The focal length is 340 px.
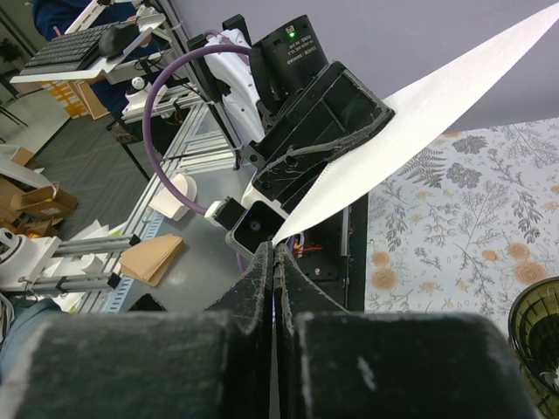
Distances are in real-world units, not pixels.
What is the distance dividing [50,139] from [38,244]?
12.511 feet

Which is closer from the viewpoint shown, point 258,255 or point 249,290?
point 249,290

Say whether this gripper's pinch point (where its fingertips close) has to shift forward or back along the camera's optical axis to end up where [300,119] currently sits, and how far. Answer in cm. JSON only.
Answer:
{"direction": "forward", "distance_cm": 8.8}

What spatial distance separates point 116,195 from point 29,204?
754 millimetres

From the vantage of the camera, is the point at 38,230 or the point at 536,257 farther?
the point at 38,230

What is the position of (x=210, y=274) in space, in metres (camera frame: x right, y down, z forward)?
(-0.134, 0.127, 0.683)

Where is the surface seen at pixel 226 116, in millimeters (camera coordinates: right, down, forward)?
(-126, -231, 839)

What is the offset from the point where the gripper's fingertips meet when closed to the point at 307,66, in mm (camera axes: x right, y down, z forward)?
(27, -140, 141)

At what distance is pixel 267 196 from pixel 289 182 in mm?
23

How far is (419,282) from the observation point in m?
0.53

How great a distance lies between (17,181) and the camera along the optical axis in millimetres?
2898

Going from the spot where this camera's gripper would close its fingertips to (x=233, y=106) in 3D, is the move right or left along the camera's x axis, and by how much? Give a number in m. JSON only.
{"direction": "left", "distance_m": 0.067}

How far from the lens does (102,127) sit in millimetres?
3754

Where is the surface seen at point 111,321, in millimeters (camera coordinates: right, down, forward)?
(-17, 11, 34)

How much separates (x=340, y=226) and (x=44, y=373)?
2.084ft

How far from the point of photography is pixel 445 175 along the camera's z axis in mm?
654

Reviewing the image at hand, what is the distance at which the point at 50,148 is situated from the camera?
3880 mm

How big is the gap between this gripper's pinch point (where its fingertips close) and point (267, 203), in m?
0.13

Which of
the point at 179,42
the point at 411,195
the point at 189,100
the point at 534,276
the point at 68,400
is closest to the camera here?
the point at 68,400

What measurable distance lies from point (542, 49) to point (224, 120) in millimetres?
662

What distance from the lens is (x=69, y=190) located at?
2.99m

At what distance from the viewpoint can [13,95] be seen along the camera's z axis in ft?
15.79

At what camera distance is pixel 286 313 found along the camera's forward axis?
3.01 inches

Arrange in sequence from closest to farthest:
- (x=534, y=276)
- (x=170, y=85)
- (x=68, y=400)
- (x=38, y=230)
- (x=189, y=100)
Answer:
(x=68, y=400)
(x=534, y=276)
(x=189, y=100)
(x=170, y=85)
(x=38, y=230)

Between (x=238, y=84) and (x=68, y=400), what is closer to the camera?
(x=68, y=400)

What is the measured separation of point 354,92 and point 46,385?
215 mm

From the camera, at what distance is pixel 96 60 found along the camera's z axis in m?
0.65
